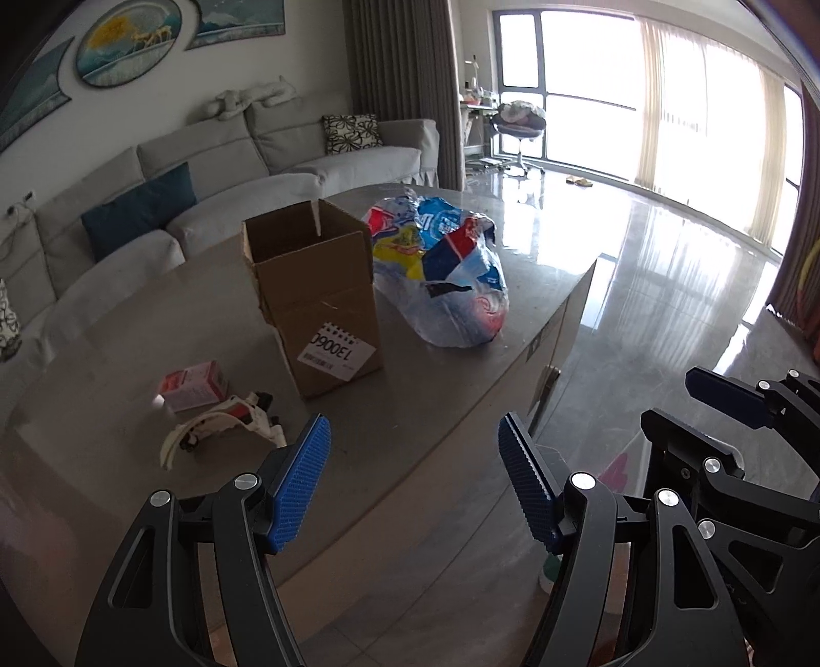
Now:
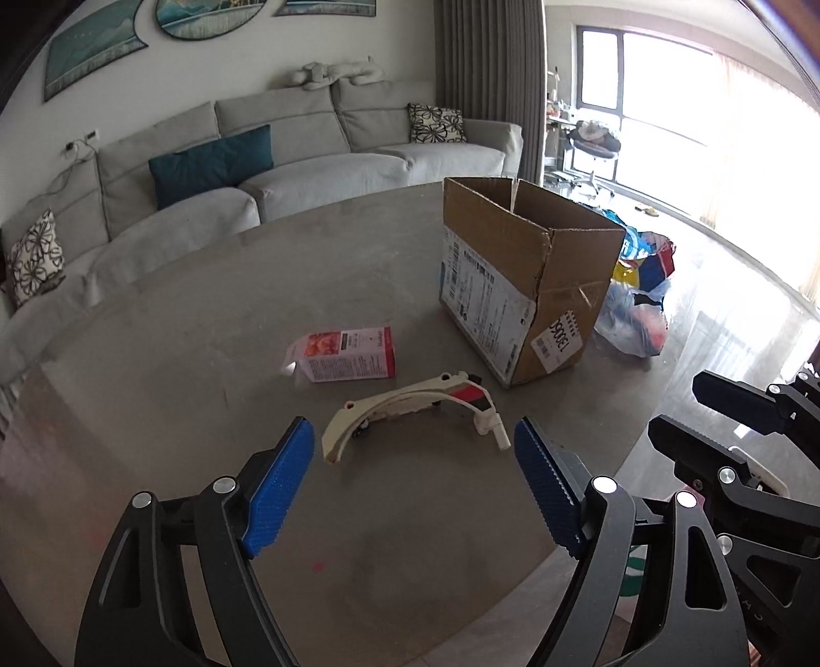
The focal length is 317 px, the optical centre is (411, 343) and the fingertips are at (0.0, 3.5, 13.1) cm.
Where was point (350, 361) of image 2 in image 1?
[188, 393]
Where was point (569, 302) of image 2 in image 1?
[320, 317]
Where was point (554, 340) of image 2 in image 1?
[327, 352]
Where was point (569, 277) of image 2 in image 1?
[302, 296]
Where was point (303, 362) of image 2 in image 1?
[164, 397]
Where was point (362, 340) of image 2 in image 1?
[194, 374]
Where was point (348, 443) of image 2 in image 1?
[175, 456]
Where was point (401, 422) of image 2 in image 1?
[221, 438]
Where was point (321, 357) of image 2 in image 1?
[169, 392]
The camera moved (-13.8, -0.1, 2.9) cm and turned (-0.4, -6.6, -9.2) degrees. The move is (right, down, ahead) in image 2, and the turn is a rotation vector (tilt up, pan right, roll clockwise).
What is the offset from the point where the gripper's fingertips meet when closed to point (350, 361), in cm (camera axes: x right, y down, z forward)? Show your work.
In image 1: (188, 393)
Lens distortion: too large to triangulate
Estimated depth ≈ 23.4 cm
Right of the camera = (x − centre x) × depth ÷ focal length = (350 − 411) × 23.4 ÷ 317 = -4.5 cm
Down from the camera = (y − centre y) × depth ÷ focal length = (361 − 343) × 23.4 ÷ 317 = 1.3 cm
Offset = (right, down, depth) − fingertips = (-4.5, 1.3, 23.4) − (0.0, 3.5, 13.1) = (-4.5, -2.2, 10.3) cm
Between the fingers? no
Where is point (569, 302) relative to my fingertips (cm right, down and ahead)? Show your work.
In image 1: (320, 317)
Lens distortion: too large to triangulate
Estimated depth ≈ 18.5 cm
Right of the camera ≈ 10.1 cm
Down from the camera ≈ -2.6 cm
Offset = (right, down, depth) − fingertips = (10.1, -2.6, 18.5) − (0.0, 3.5, 13.1) = (10.1, -6.1, 5.4) cm
Between the fingers? no
